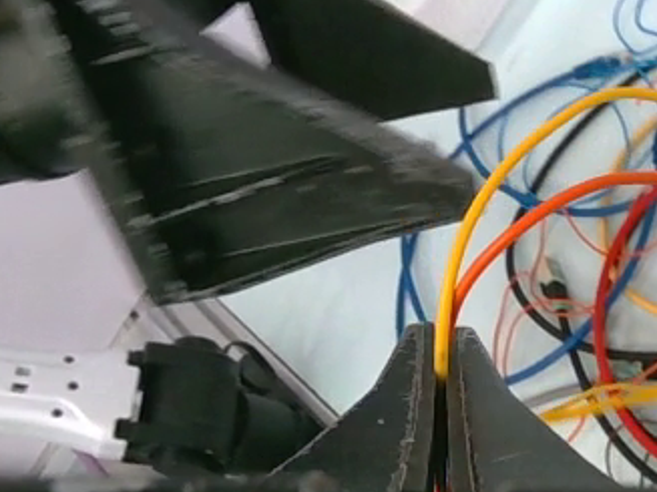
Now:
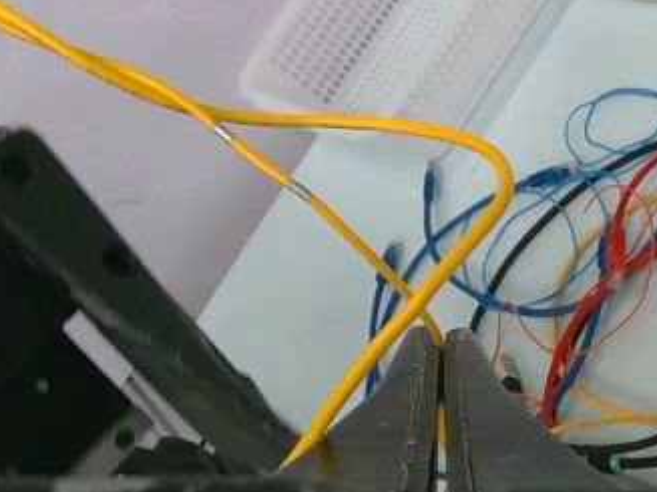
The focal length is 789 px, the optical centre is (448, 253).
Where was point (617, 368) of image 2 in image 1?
out of view
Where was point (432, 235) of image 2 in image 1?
[468, 134]
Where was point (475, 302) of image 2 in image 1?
[515, 203]
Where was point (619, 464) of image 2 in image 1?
out of view
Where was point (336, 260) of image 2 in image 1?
hidden
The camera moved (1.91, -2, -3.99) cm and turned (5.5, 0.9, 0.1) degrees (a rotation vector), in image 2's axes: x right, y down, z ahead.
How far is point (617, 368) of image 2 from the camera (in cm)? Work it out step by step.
Match in image 1: out of view, so can't triangulate
Depth by eye: about 51.8 cm
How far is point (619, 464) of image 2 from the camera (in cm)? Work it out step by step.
Match in image 1: out of view, so can't triangulate
Depth by eye: about 48.2 cm
